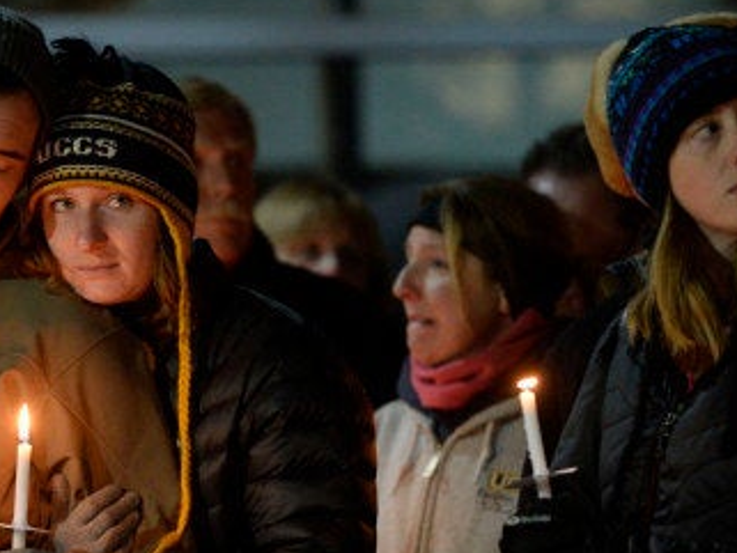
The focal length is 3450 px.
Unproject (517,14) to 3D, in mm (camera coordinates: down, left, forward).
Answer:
(-1221, -695, 16148)

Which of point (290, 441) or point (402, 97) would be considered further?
point (402, 97)

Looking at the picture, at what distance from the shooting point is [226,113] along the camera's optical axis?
8.71 meters

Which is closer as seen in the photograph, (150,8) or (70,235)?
(70,235)

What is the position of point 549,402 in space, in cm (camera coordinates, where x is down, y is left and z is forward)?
(23, -33, 623)

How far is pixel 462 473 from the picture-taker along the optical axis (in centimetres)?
721

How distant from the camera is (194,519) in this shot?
5.74 meters

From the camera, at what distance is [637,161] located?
5.99m

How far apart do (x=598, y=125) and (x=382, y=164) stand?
1009 cm

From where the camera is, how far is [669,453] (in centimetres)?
559

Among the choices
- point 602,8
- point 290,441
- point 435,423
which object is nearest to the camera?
point 290,441

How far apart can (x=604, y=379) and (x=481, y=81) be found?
412 inches

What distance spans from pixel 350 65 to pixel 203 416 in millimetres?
10742

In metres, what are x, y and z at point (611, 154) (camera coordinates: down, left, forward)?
(-0.23, -0.45, 6.45)

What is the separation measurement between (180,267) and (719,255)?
91cm

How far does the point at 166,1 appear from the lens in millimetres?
16403

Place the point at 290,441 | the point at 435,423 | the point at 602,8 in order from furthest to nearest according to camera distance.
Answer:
the point at 602,8 → the point at 435,423 → the point at 290,441

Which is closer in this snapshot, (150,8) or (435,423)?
(435,423)

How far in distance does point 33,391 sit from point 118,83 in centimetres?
65

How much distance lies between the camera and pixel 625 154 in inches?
238

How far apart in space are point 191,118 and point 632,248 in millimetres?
2496

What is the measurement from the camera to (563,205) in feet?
29.1

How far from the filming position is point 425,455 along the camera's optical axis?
741 cm
